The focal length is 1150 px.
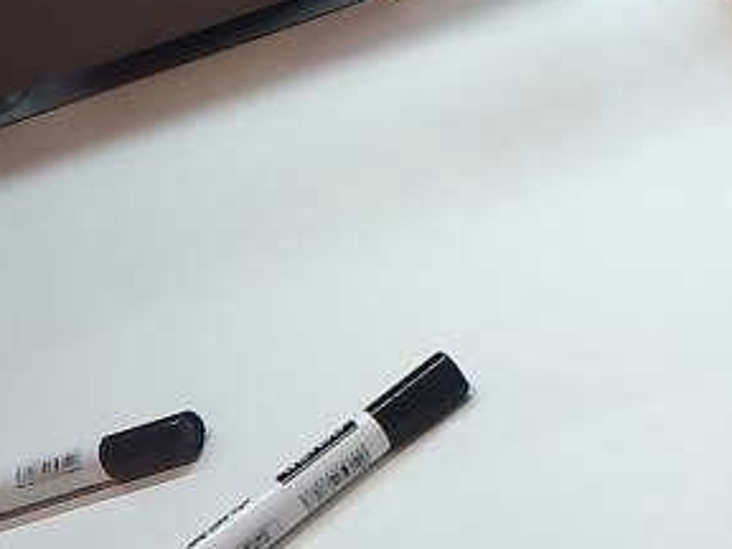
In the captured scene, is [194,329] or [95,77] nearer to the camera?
[194,329]

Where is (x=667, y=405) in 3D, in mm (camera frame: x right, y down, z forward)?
(88, 39, 337)

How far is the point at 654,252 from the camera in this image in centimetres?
40.3

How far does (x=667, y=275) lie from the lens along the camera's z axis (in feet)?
1.280

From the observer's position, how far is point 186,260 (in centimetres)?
55.4

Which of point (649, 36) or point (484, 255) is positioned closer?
point (484, 255)

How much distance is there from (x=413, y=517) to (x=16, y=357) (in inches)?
10.06

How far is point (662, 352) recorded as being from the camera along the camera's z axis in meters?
0.358

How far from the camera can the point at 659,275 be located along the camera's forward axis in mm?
392

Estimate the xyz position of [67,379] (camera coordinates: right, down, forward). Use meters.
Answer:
(-0.120, 0.042, 0.503)

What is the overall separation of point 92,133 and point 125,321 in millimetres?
277

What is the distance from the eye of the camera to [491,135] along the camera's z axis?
53.6 centimetres

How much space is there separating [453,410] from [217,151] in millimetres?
321

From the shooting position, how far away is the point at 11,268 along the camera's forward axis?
62.7cm

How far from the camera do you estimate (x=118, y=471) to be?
418 mm

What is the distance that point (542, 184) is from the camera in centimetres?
47.9

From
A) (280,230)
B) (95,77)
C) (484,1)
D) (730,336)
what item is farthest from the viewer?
(95,77)

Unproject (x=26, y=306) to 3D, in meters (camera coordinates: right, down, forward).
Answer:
(-0.157, 0.013, 0.579)

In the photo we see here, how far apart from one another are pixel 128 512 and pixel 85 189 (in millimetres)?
317

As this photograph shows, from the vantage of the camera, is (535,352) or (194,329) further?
(194,329)

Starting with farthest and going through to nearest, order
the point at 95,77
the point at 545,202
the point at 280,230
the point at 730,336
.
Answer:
1. the point at 95,77
2. the point at 280,230
3. the point at 545,202
4. the point at 730,336

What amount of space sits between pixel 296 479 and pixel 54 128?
511 mm

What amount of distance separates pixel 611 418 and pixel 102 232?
0.351 meters
